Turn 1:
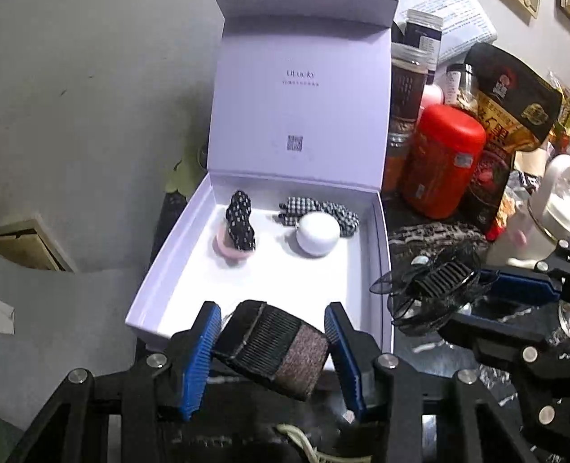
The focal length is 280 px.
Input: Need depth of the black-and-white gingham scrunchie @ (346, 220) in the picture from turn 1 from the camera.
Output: 33.4 centimeters
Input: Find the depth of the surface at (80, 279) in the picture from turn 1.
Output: 60.2 centimeters
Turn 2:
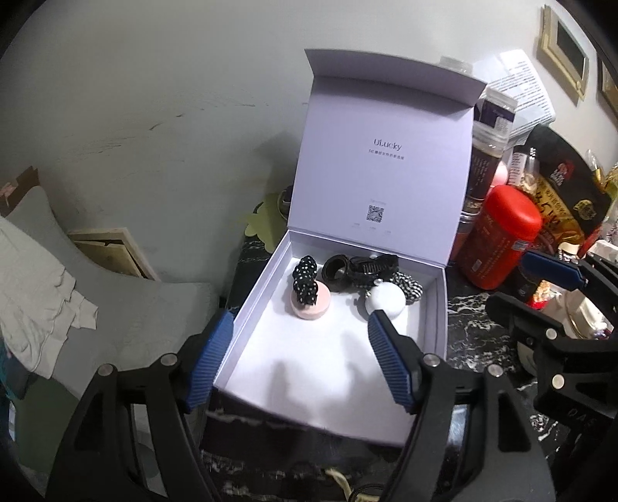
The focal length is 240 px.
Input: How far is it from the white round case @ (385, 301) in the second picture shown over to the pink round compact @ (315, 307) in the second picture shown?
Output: 8.6 centimeters
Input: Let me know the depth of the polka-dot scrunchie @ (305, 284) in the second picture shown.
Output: 26.5 centimeters
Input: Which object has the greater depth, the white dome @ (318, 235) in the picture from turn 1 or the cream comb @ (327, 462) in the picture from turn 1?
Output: The white dome
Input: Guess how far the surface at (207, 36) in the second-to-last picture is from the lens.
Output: 35.6 centimeters
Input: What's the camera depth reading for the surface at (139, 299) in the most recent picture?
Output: 61.3 centimeters
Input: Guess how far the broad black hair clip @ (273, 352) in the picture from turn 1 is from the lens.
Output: 8.9 centimeters
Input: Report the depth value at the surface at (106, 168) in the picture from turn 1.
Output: 48.4 centimeters
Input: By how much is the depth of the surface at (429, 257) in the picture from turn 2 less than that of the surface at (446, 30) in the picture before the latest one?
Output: 4.2 centimeters
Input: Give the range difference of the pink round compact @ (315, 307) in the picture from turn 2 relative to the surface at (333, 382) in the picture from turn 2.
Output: 4.5 centimeters
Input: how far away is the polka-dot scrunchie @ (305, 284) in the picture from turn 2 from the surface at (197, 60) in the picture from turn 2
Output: 41.4 centimeters
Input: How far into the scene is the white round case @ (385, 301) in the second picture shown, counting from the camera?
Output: 27.1 centimeters
